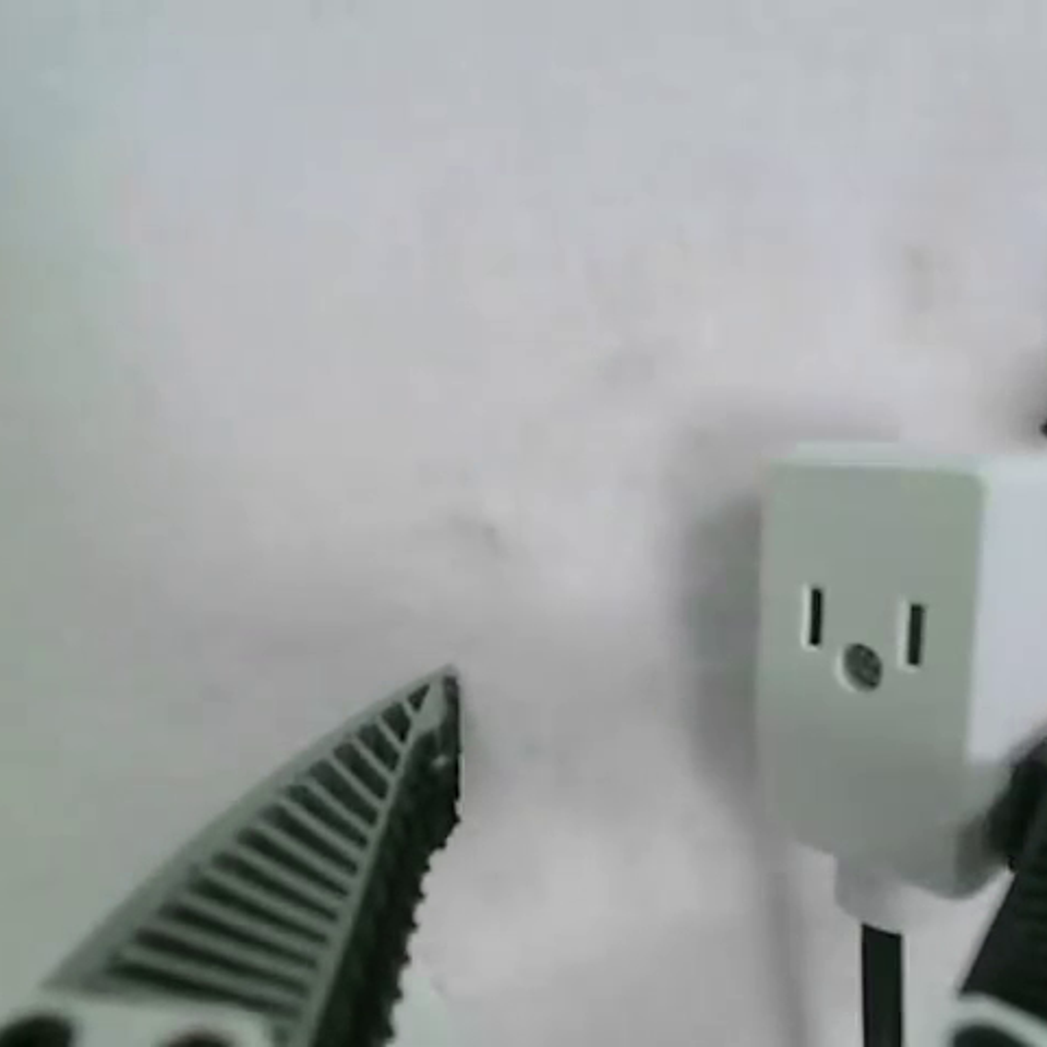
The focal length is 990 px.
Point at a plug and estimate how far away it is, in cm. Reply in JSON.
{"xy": [912, 568], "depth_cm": 10.7}
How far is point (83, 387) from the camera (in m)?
0.131
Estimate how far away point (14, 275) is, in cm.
13.0
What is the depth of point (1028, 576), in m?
0.106
